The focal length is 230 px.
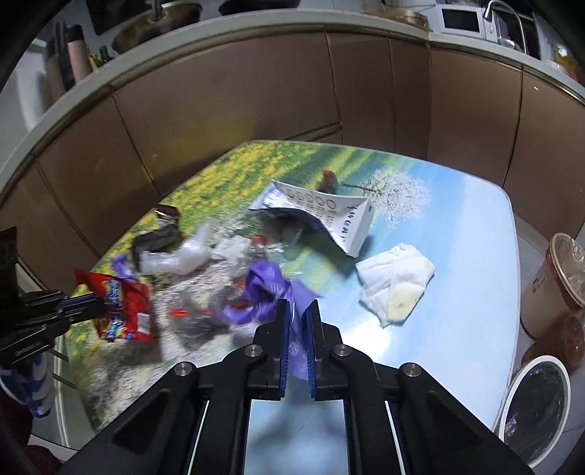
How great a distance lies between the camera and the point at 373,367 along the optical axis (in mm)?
69

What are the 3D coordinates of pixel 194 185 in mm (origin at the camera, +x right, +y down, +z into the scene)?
(-207, -129, 412)

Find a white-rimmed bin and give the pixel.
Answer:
(537,406)

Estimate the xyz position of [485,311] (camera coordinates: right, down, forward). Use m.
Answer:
(0.167, 0.055, 0.142)

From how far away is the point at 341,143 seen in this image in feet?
2.218

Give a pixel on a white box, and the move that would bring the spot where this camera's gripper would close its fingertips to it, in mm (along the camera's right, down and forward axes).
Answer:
(328, 216), offset (30, -68, 84)

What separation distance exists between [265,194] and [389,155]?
238mm

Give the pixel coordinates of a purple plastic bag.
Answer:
(263, 292)

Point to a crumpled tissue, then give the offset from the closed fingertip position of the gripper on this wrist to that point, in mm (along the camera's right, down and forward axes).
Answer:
[394,281], offset (81, -9, 47)

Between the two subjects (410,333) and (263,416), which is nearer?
(263,416)

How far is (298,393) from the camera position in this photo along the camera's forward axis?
13.9 cm

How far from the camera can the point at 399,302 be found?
165 mm

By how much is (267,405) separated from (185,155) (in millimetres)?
527

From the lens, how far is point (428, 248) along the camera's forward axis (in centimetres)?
20.3

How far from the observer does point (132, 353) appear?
6.99 inches

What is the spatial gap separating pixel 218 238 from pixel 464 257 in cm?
28.7

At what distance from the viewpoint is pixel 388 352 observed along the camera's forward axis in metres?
0.147

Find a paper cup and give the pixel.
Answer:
[555,278]

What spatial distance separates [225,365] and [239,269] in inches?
6.07

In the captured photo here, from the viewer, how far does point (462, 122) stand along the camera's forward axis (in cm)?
68.1

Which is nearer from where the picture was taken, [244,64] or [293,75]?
[244,64]

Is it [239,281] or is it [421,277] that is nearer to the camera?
[421,277]
